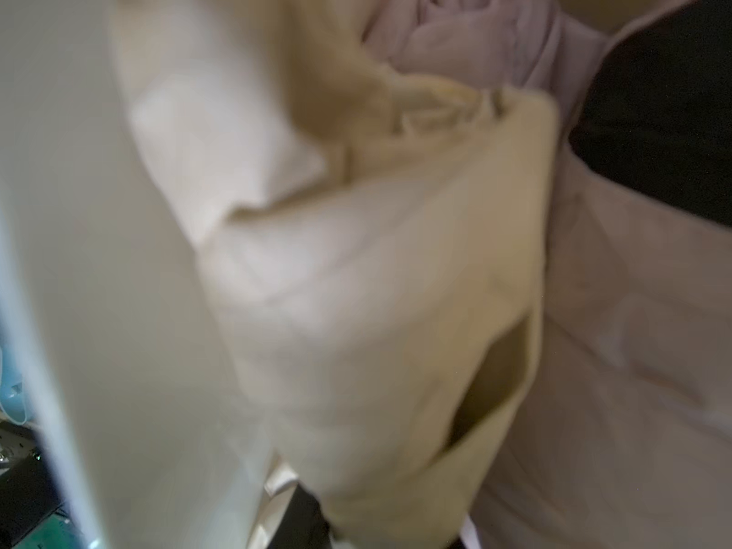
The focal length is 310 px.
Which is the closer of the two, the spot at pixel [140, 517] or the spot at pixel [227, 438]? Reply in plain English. Between the spot at pixel [140, 517] and the spot at pixel [227, 438], the one more in the foreground is the spot at pixel [140, 517].
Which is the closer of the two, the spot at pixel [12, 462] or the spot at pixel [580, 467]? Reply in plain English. Between the spot at pixel [12, 462] and the spot at pixel [580, 467], the one more in the foreground is the spot at pixel [580, 467].
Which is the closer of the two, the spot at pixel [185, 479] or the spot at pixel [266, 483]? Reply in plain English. Between the spot at pixel [185, 479] and the spot at pixel [266, 483], the one more in the foreground is the spot at pixel [185, 479].
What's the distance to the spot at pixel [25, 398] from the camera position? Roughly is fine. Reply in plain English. The spot at pixel [25, 398] has a depth from the camera of 0.28 meters.
